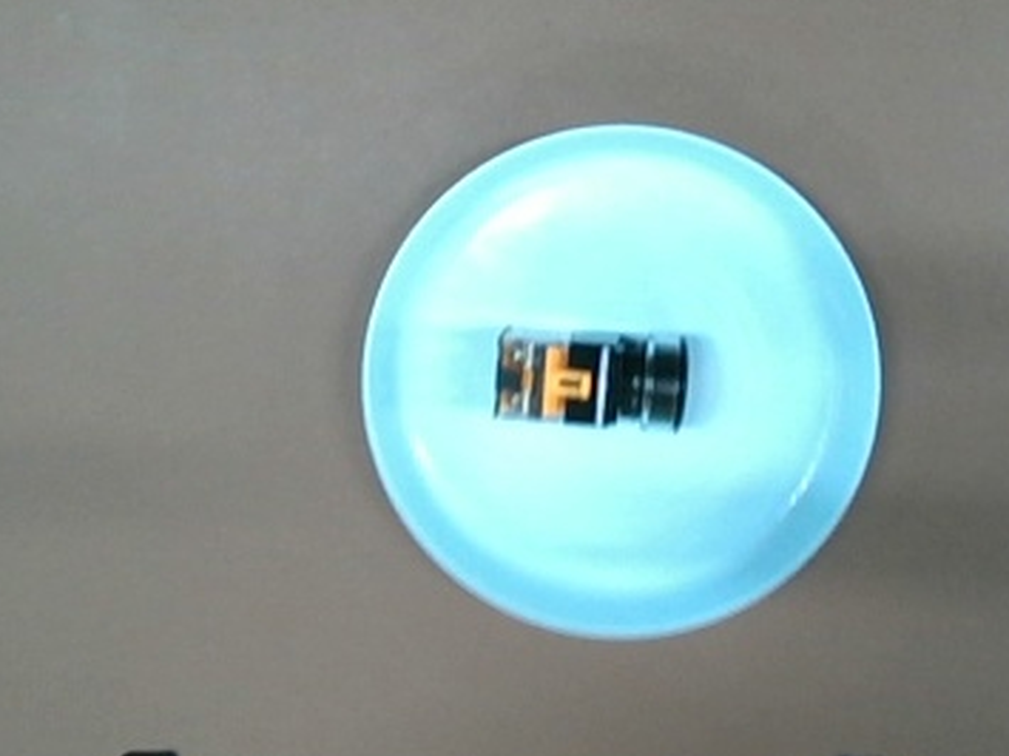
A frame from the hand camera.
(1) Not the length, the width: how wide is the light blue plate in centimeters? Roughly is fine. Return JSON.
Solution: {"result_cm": 19}
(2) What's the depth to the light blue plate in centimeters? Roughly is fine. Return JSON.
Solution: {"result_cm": 42}
